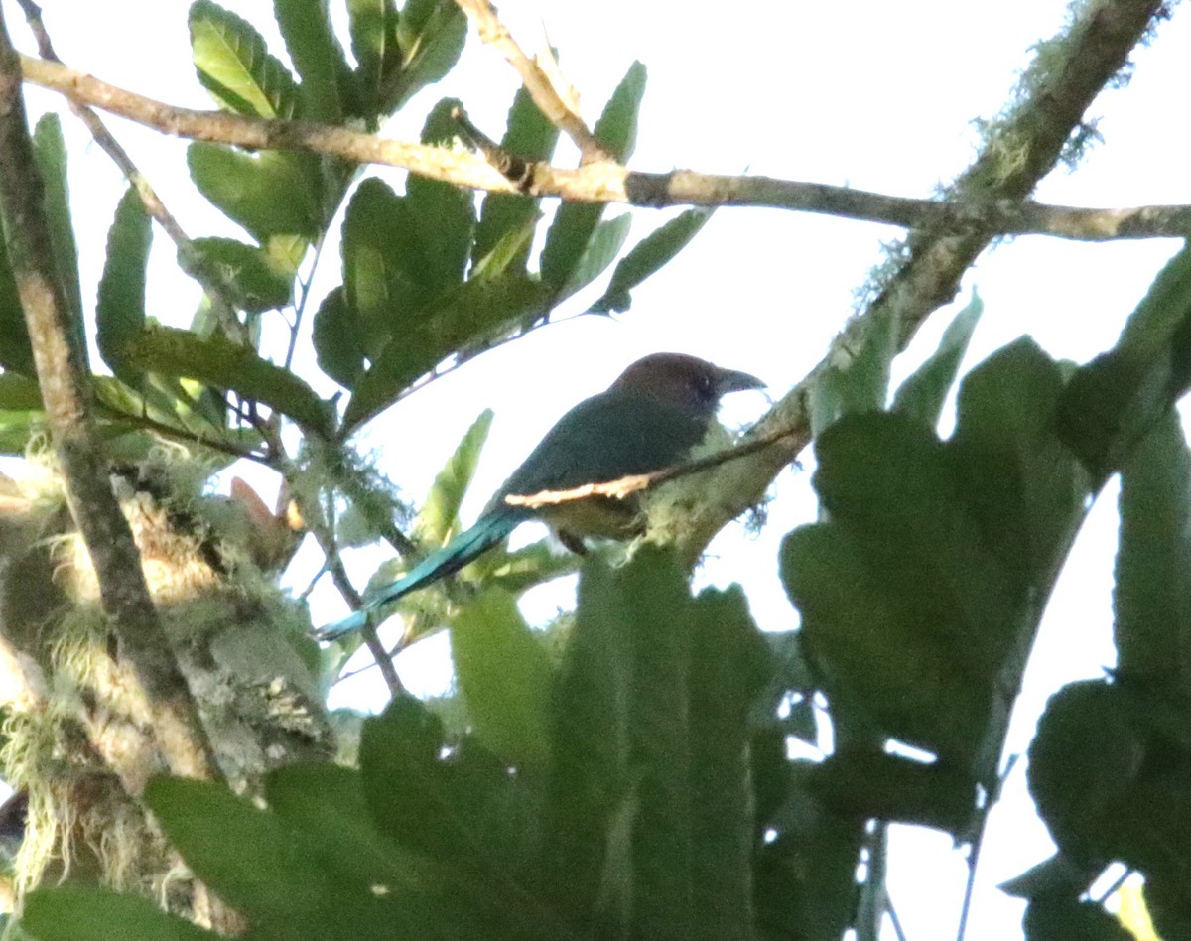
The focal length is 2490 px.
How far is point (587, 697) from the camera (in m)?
1.177
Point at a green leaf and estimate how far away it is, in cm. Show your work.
Pixel: (900, 586)
Endpoints: (856, 415), (946, 755)
Apparent size = √((946 - 856)² + (755 - 415)²) = 352 px
True size ≈ 16.8 cm
Distance from the camera = focal length · true size / apparent size = 2490 · 16.8 / 352 = 118.8 cm
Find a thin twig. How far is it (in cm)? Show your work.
Pixel: (650, 477)
Endpoints: (505, 501), (798, 433)
Apparent size = √((798 - 505)² + (501 - 433)²) = 301 px
True size ≈ 19.3 cm
Distance from the camera = focal length · true size / apparent size = 2490 · 19.3 / 301 = 159.7 cm
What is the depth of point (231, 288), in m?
1.981
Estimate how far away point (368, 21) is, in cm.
200.0
